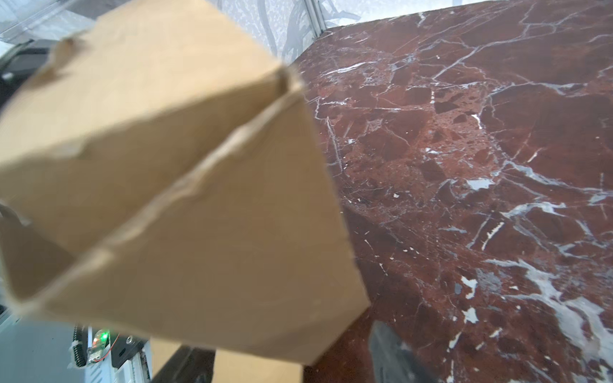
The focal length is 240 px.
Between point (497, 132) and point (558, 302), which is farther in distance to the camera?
point (497, 132)

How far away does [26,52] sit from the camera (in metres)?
0.126

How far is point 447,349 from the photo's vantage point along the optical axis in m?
0.191

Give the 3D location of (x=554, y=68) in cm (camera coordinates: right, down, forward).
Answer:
(29.0, -13.5, 31.0)

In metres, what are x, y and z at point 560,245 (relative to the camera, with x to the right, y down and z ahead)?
(0.197, 0.039, 0.205)

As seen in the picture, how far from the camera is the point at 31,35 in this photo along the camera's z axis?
0.409 meters

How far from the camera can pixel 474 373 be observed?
178mm

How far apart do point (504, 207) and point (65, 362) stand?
594mm

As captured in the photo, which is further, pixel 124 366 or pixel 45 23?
pixel 45 23

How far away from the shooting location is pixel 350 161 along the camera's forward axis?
13.94 inches

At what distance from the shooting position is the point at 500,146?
276 millimetres

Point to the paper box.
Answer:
[161, 184]

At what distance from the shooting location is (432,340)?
0.647ft

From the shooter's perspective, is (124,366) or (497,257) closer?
(497,257)

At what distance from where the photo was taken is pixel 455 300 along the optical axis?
0.682ft

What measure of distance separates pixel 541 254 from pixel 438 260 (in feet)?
0.234

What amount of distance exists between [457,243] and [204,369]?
23.1 centimetres

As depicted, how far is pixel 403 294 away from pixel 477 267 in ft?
0.211
